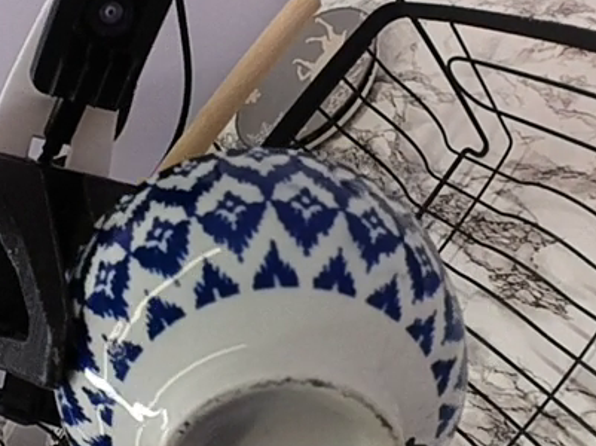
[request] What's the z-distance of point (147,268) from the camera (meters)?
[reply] Roughly 0.093 m
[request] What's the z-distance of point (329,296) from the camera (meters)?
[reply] Roughly 0.090 m
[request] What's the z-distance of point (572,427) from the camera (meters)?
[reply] Roughly 0.263 m
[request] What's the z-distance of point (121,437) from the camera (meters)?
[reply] Roughly 0.091 m
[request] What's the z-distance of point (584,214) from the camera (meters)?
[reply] Roughly 0.321 m
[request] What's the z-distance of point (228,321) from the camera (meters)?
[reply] Roughly 0.087 m
